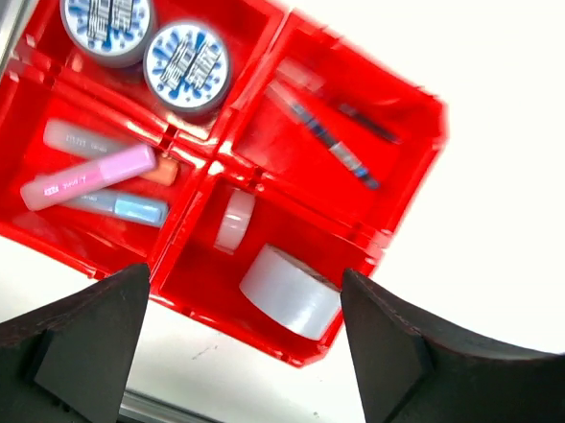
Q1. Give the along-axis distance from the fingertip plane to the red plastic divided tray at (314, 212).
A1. 116 millimetres

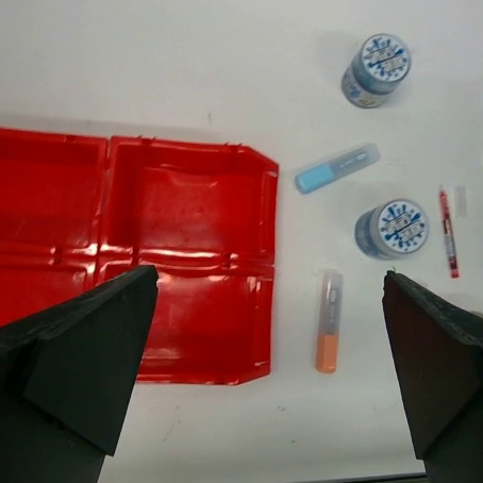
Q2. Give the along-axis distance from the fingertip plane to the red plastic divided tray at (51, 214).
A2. 227 millimetres

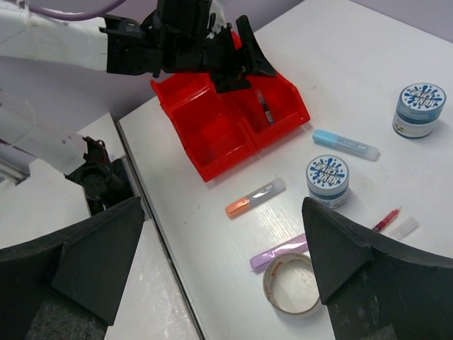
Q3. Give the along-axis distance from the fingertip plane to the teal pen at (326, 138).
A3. 295 millimetres

